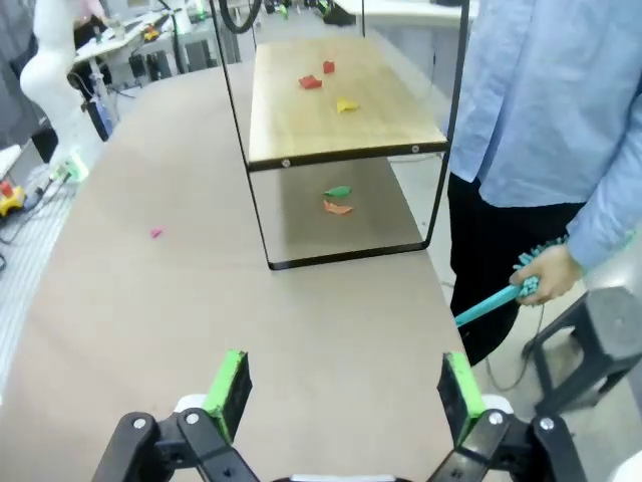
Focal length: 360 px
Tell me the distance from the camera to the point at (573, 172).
Maybe 0.417 m.
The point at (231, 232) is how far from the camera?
That's 0.500 m.
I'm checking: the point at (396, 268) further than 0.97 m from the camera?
nope
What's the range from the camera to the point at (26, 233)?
Depth: 0.756 m.
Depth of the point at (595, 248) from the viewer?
Approximately 0.404 m.
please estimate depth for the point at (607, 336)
0.729 m or so.
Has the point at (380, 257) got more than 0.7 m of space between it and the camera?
nope
